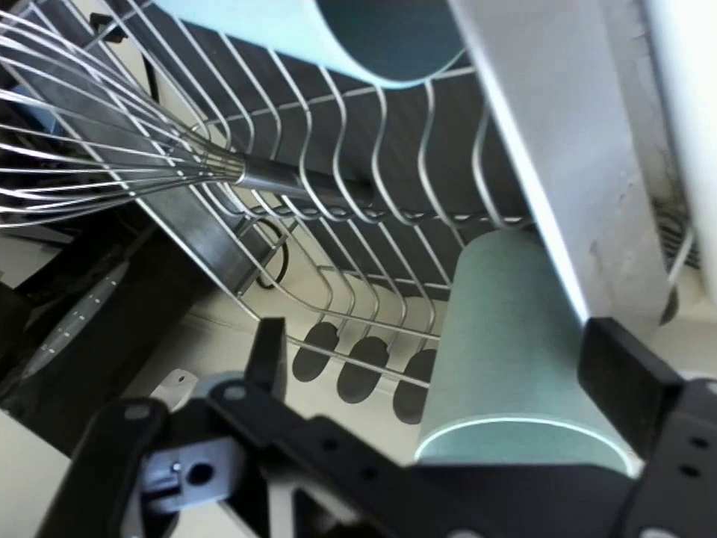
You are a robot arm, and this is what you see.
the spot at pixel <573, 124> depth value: 186 mm
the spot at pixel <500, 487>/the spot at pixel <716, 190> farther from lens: the spot at pixel <716, 190>
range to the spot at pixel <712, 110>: 256 mm
